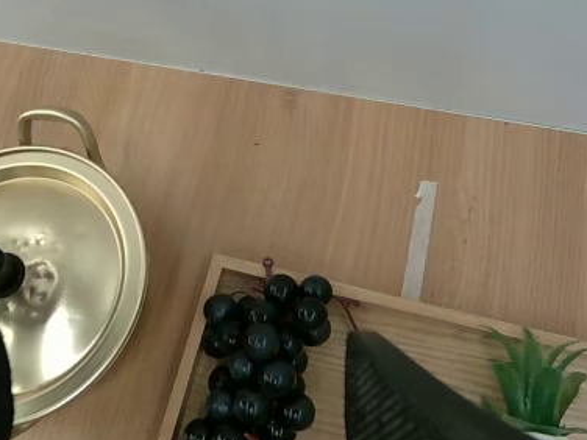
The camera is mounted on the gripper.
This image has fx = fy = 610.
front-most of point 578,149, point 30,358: point 30,358
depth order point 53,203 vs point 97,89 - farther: point 97,89
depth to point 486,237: 422 millimeters
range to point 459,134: 449 millimeters
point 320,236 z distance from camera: 428 millimeters
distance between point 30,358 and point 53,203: 94 millimeters
